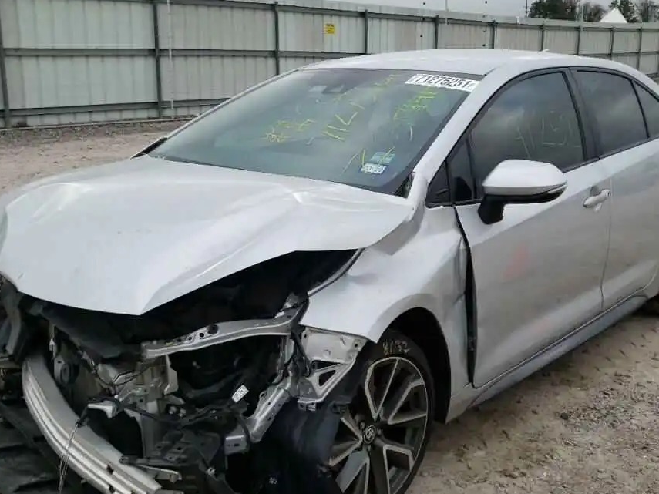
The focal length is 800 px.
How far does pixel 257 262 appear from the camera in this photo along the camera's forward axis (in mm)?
2452

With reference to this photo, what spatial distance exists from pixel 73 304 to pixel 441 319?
1.33 m

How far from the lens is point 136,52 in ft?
53.8

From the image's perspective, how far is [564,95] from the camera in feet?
13.2

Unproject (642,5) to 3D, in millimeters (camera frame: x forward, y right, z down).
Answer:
(63786, 25047, -19302)

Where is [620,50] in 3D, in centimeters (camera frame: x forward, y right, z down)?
(3175, 1158, -783)

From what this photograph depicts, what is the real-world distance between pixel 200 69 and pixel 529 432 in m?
15.2

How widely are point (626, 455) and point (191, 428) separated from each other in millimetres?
2066

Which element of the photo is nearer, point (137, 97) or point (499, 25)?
point (137, 97)

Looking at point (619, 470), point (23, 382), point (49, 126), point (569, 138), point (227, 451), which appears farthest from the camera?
point (49, 126)

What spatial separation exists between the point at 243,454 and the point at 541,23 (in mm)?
27157

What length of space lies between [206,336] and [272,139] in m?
1.37

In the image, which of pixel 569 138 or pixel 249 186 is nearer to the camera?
pixel 249 186

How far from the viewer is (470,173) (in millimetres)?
3261

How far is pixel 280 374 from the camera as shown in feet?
8.21

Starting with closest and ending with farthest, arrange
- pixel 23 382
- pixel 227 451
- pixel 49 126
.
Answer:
1. pixel 227 451
2. pixel 23 382
3. pixel 49 126

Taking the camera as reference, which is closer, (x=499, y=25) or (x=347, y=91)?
(x=347, y=91)

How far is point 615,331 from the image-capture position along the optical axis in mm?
4962

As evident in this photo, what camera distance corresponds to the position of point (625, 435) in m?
3.66

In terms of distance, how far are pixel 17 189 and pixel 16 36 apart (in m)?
12.4

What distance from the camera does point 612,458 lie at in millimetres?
3445

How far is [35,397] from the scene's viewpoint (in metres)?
2.69

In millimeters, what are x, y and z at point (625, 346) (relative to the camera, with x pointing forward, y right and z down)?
(4715, 1762, 592)
